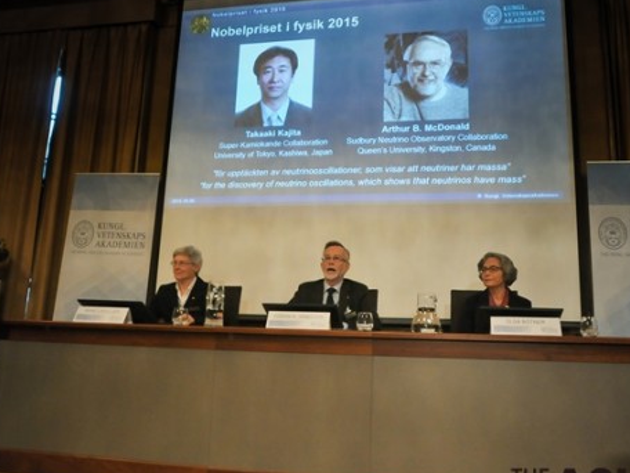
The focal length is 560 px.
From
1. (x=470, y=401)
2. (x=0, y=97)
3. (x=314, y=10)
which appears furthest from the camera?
(x=0, y=97)

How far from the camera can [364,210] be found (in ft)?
14.8

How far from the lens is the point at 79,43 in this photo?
5856 millimetres

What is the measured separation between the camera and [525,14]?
446 centimetres

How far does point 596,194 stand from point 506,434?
2579 millimetres

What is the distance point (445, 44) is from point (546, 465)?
3.42 m

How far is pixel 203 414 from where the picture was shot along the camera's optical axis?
254cm

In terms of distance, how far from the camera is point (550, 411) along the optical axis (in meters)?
2.21

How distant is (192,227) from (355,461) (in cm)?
296

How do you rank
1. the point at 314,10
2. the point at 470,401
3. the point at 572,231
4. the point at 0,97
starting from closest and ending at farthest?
1. the point at 470,401
2. the point at 572,231
3. the point at 314,10
4. the point at 0,97

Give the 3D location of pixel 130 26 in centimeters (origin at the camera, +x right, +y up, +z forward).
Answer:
(-182, 207, 569)

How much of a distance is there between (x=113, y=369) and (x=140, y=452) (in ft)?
1.31

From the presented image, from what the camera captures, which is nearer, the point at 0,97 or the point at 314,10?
the point at 314,10

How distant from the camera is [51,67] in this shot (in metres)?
5.86

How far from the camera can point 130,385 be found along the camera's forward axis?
2653 mm

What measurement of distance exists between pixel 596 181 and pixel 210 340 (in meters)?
3.15

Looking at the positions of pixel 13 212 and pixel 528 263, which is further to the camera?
pixel 13 212

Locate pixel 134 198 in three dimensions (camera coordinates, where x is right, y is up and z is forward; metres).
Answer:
(-1.57, 0.33, 5.01)

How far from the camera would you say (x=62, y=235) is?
5.50m

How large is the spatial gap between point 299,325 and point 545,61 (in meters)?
3.12

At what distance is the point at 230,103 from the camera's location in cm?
494

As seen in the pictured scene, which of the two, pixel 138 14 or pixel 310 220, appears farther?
pixel 138 14

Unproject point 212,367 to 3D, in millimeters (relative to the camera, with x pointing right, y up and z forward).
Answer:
(-464, -591, 2577)
